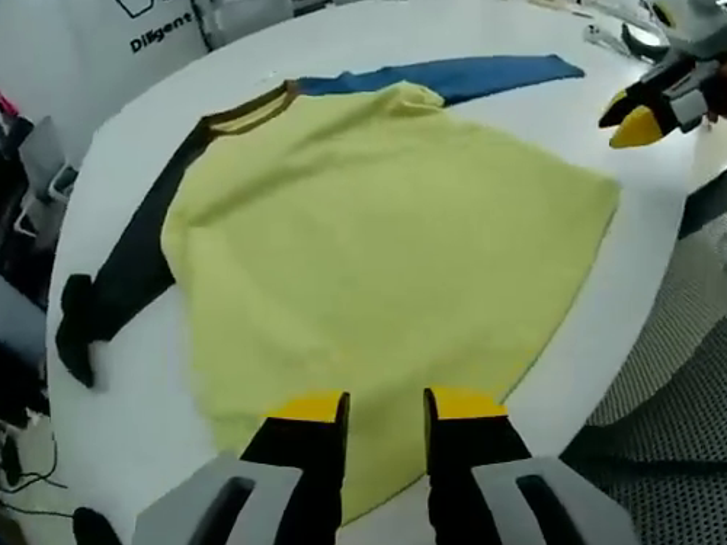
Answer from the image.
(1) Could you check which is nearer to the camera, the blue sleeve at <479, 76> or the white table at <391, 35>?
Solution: The blue sleeve
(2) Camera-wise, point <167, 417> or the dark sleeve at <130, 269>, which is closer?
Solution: Point <167, 417>
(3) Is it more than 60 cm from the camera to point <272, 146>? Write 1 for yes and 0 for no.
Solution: 0
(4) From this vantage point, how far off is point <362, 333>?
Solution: 16.9 cm
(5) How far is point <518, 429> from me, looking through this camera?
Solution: 12.8 cm
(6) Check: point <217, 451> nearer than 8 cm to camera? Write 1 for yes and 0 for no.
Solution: 0
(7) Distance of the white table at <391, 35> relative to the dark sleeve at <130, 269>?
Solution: 58.5 cm
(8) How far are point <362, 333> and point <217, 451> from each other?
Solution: 11.5 cm
